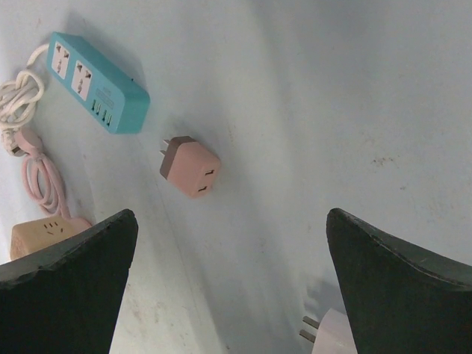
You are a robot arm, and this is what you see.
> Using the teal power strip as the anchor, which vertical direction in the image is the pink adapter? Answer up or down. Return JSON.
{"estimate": "down"}
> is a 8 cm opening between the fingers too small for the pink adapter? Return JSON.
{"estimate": false}
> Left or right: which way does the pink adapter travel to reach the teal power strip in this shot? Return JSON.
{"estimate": "left"}
